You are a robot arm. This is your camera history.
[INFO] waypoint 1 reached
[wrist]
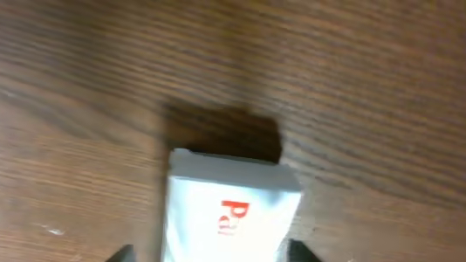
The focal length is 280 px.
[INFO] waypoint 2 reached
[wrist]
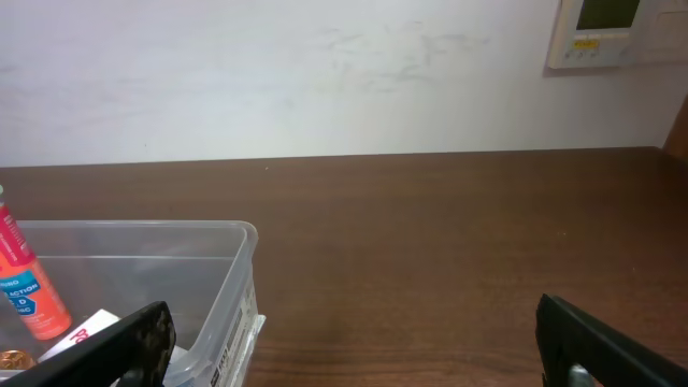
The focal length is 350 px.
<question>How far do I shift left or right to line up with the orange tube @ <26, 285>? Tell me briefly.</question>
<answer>25.2 cm to the left, more or less.</answer>
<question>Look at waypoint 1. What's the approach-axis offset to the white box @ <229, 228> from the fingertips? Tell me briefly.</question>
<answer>1.9 cm forward.</answer>
